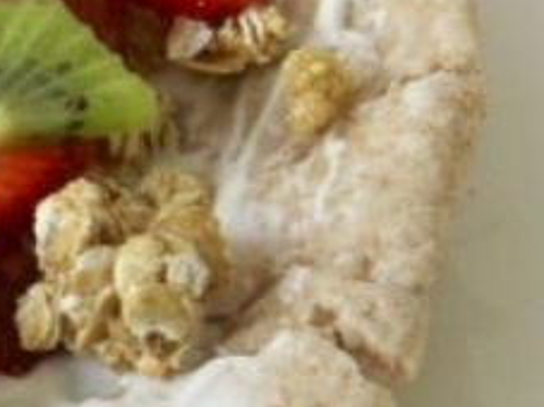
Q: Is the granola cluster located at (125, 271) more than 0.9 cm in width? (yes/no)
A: Yes
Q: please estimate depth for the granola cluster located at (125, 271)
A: Roughly 43.3 cm
